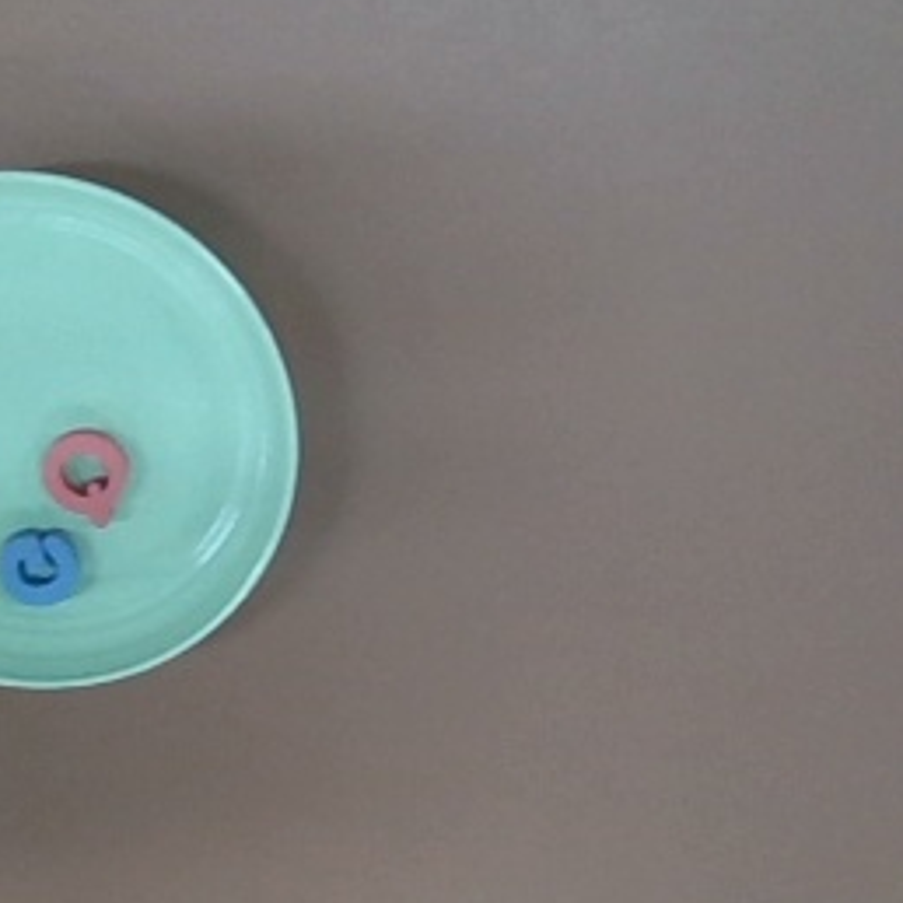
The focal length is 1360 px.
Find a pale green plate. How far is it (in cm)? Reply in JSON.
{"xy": [96, 316], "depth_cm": 50.8}
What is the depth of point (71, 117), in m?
0.486
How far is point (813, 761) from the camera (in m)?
0.580
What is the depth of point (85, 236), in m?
0.495
